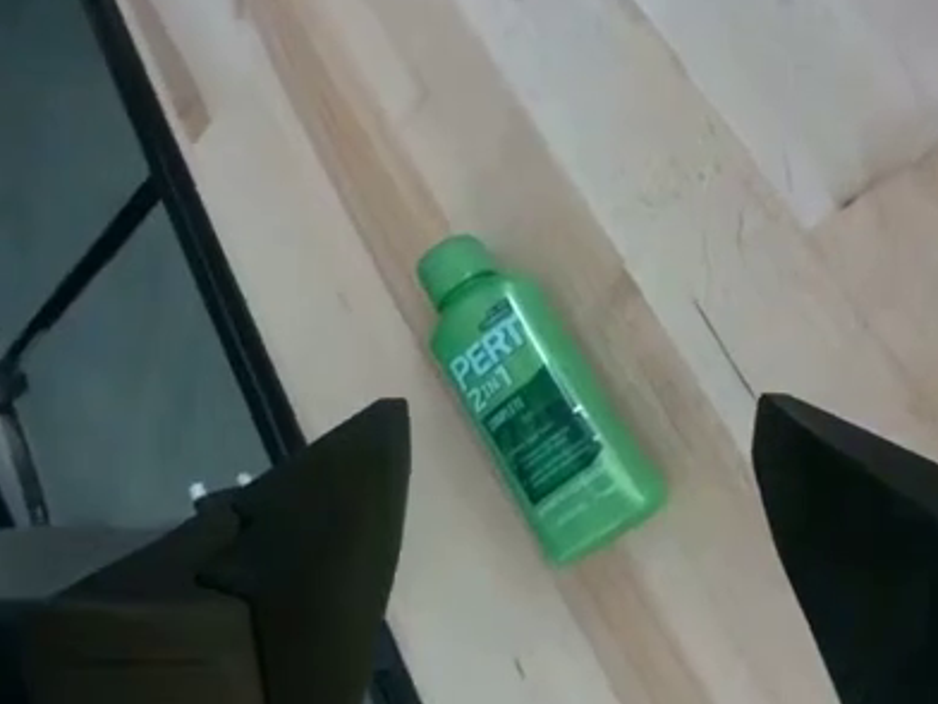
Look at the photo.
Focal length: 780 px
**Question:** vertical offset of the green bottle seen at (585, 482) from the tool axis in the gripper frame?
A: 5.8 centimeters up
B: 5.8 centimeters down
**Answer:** B

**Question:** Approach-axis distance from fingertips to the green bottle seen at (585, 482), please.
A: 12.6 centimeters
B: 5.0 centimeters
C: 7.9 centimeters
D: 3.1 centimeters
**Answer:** C

